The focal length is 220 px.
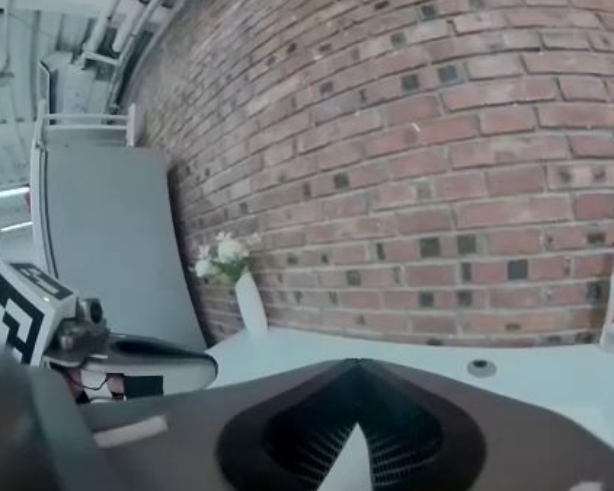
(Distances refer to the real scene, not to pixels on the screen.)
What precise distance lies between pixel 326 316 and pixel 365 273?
0.620 ft

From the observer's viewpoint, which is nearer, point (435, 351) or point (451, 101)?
point (451, 101)

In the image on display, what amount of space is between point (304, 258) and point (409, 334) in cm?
34.0

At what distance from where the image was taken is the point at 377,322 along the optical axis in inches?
20.13

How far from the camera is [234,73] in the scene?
0.675 m

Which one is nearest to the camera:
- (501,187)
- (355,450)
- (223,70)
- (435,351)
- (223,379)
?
(355,450)

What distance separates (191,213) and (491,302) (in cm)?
110.9

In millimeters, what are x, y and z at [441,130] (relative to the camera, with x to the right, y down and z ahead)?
(251, -233, 352)

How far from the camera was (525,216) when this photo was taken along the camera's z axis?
280 mm

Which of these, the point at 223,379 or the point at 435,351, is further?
the point at 223,379

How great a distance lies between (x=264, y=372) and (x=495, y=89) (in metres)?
0.804

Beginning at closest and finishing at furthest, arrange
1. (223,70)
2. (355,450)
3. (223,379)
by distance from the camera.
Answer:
1. (355,450)
2. (223,379)
3. (223,70)

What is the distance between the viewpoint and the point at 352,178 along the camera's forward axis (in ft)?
1.594

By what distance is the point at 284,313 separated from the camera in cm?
70.9

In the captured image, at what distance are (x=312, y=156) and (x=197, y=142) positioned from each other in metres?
0.597

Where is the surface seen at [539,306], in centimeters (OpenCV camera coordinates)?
(45.7, 12.2, 27.6)

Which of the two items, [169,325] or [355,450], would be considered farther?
[169,325]

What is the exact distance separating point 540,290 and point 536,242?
10.2 cm

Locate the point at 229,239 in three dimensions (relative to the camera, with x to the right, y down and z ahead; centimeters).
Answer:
(-23.1, -1.8, 66.5)

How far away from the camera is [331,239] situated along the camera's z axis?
551 millimetres

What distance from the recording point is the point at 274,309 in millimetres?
735

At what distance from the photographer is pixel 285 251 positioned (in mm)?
651

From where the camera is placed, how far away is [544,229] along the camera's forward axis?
0.259 m
